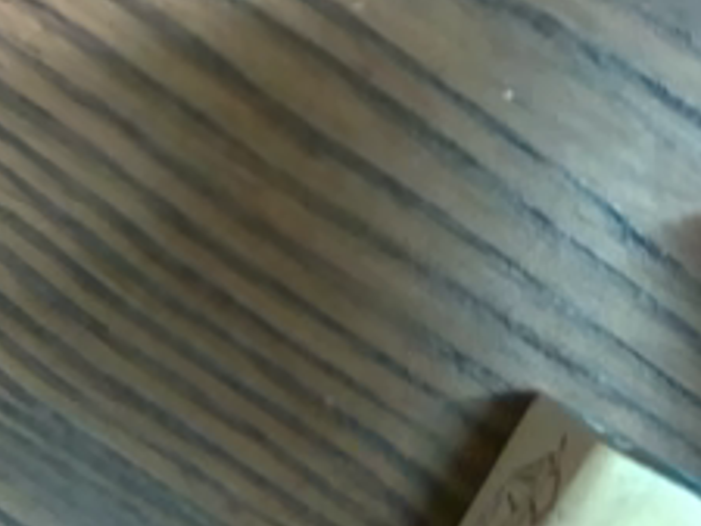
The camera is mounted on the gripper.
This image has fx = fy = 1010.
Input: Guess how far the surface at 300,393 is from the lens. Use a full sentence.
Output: The camera is separated from the surface at 300,393 by 114 millimetres.
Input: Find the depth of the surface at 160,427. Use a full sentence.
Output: Looking through the camera, the surface at 160,427 is about 114 millimetres away.
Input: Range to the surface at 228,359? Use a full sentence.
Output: In this image, the depth of the surface at 228,359 is roughly 114 millimetres.
